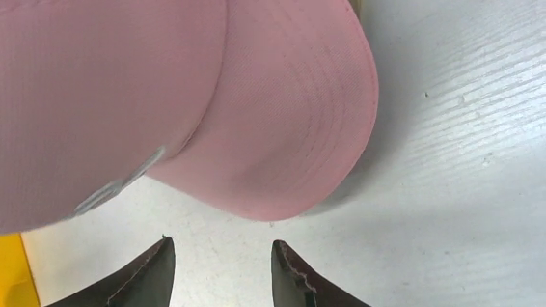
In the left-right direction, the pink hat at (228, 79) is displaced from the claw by 0.1 inches right.
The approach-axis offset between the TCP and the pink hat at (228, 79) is 1.7 inches.
